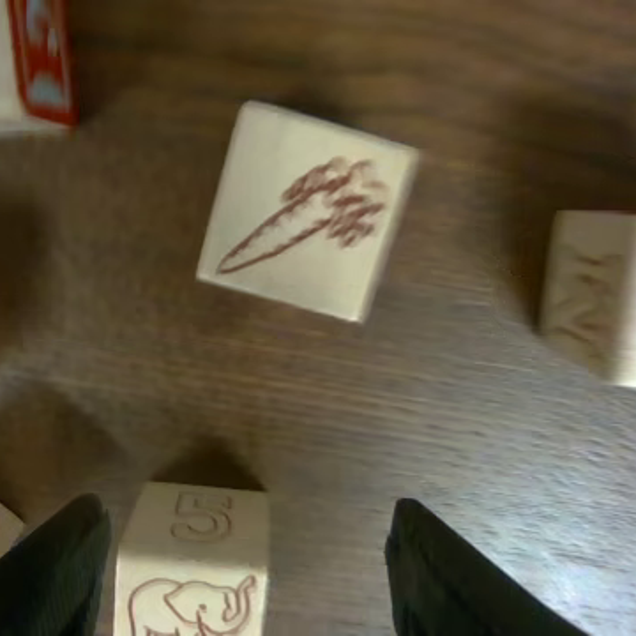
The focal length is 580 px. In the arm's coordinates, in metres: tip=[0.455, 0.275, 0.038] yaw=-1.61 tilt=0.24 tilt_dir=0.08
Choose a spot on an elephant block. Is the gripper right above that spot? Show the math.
Elephant block: pixel (191, 566)
Where the gripper would land: (249, 425)
Offset right in the image ≈ -0.010 m
Offset up in the image ≈ -0.017 m
Image right, in the arm's axes = (cos(yaw), sin(yaw)) = (cos(-1.61), sin(-1.61)) = (-0.039, -0.999)
Image up, in the arm's axes = (-sin(yaw), cos(yaw)) = (0.999, -0.039)
Move = offset right × image right + offset up × image up = -0.010 × (-0.039, -0.999) + (-0.017) × (0.999, -0.039) = (-0.017, 0.011) m
Target = tip + move = (0.455, 0.275) + (-0.017, 0.011) = (0.438, 0.286) m
Distance to move = √((-0.017)² + 0.011²) = 0.02025 m
Lined up (within 0.02 m)? 0.02025 ≥ 0.02, so no
